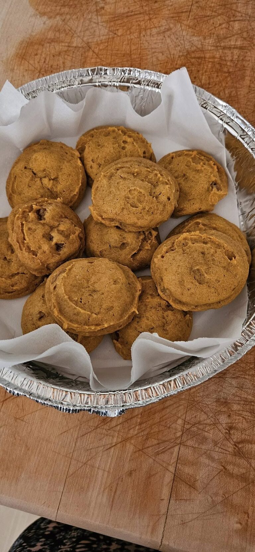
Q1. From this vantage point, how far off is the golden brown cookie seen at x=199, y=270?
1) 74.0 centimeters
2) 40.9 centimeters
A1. 2

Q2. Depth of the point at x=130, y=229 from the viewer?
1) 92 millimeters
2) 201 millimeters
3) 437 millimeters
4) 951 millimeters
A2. 3

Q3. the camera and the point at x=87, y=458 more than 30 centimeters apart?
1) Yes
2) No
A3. 1

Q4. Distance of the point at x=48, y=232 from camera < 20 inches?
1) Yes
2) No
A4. 1

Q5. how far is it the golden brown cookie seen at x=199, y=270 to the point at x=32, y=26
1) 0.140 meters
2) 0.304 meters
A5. 2

